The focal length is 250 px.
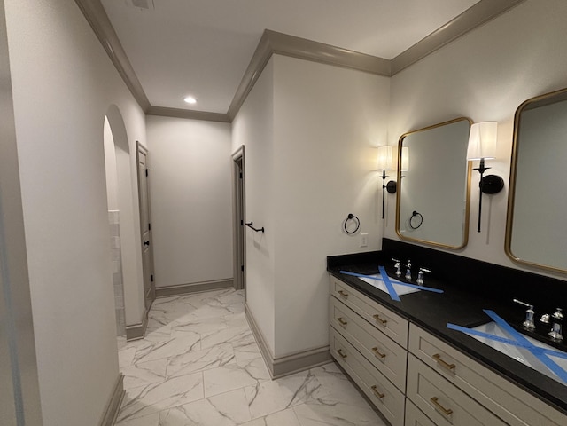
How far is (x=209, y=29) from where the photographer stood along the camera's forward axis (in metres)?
1.81

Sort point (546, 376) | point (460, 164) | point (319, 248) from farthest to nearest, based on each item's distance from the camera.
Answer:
point (319, 248) → point (460, 164) → point (546, 376)

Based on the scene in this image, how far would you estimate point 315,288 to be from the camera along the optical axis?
7.18 ft

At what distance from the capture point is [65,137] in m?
1.23

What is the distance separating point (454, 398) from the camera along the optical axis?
1.18 meters

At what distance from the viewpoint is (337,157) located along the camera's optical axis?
2148 mm

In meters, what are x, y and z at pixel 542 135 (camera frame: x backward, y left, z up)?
(-1.35, -1.41, 0.42)

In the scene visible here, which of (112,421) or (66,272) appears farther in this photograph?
(112,421)

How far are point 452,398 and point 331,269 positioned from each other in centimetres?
114

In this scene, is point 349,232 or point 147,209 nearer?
point 349,232

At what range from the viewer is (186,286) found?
3.77 m

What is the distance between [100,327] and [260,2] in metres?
2.30

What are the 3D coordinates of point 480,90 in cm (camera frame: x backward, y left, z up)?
(-162, -129, 79)

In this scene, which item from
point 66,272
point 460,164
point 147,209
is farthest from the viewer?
point 147,209

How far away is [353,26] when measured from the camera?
1774 millimetres

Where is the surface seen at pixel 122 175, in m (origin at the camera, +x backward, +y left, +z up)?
(-2.50, 1.62, 0.38)

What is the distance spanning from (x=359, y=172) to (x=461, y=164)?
751 millimetres

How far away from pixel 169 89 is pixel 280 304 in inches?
102

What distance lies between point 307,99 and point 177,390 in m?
2.56

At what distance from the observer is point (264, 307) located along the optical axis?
2367 mm

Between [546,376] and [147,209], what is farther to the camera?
[147,209]

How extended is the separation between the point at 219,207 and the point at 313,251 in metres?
2.18

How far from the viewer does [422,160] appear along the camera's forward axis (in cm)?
203
